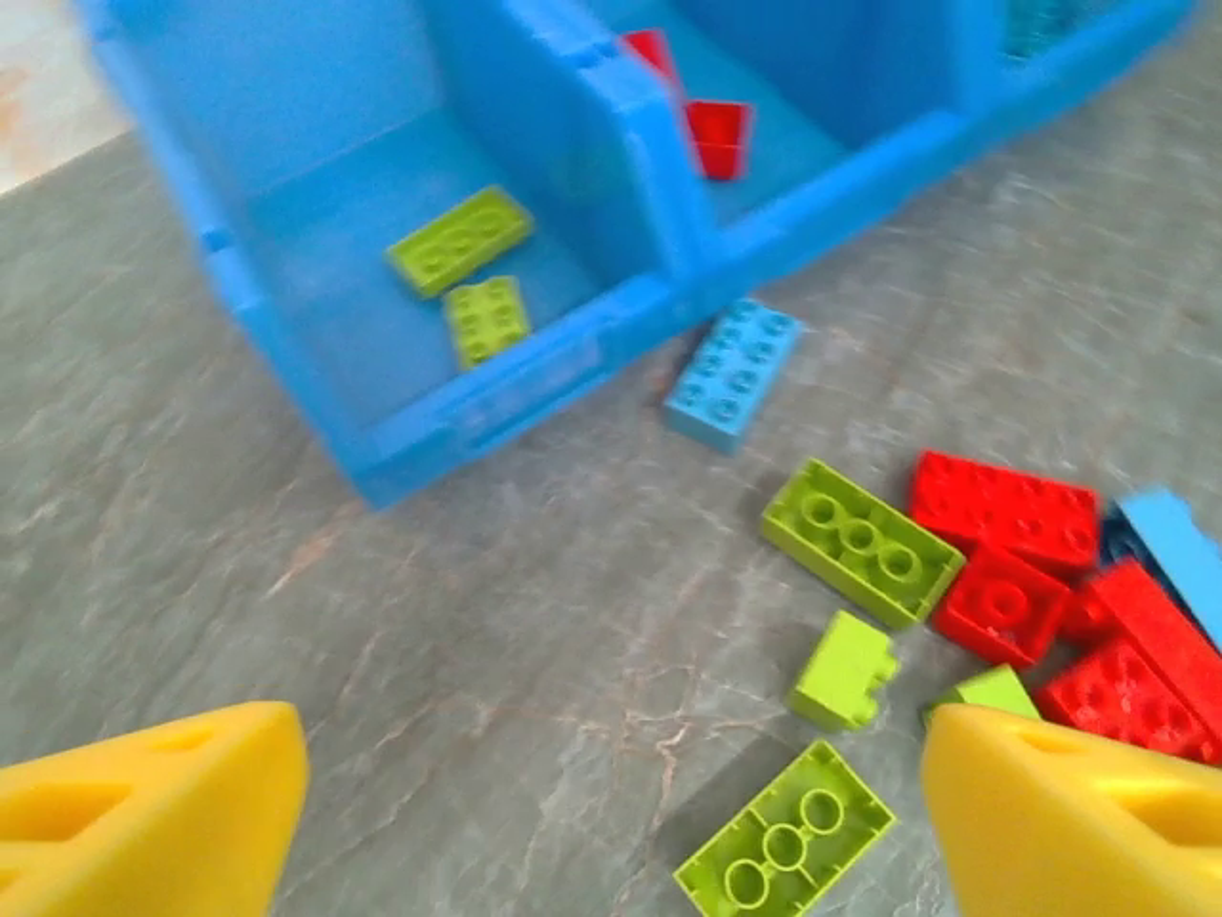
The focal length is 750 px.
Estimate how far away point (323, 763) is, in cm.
27.0
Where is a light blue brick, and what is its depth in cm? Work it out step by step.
Location: (736, 373)
Endpoints: (693, 435), (767, 308)
Span in pixels = √((767 - 693)² + (435 - 308)²) = 147 px
Physical span ≈ 6.6 cm
Depth = focal length × physical span / span in pixels = 750 × 6.6 / 147 = 33.7 cm
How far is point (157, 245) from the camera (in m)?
0.396
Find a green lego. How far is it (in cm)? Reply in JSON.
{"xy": [783, 849], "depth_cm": 23.2}
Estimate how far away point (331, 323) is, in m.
0.359
